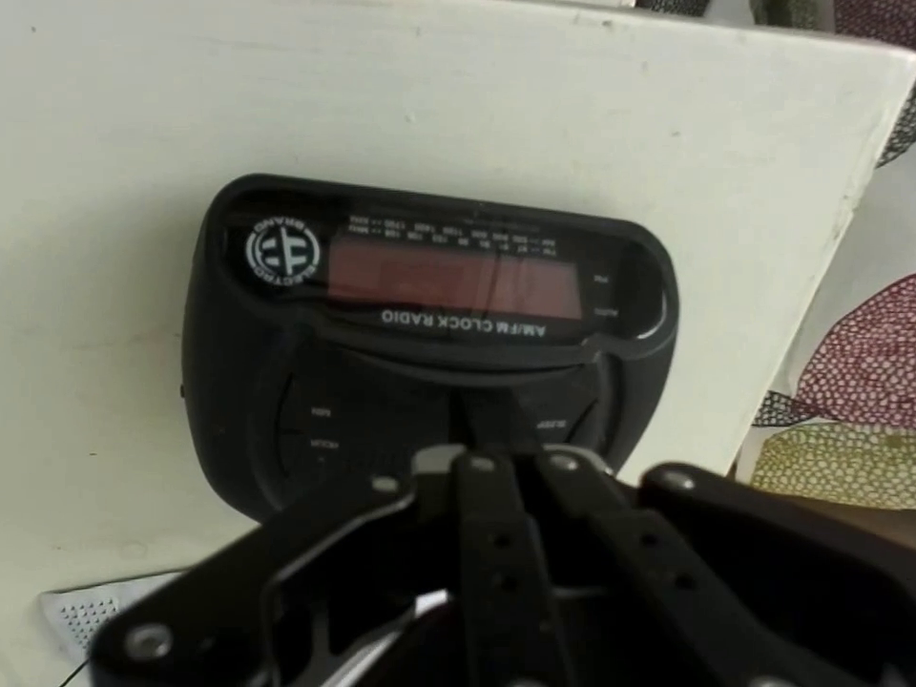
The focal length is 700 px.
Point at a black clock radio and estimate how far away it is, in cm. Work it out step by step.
Pixel: (414, 321)
Edge pixels: (183, 338), (660, 393)
Size in pixels = √((660 - 183)² + (393 - 338)²) = 480 px
True size ≈ 13.0 cm
Depth = focal length × true size / size in pixels = 700 × 13.0 / 480 = 19.0 cm
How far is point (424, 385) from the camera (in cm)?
17.4
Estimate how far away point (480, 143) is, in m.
0.193
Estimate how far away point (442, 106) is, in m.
0.187
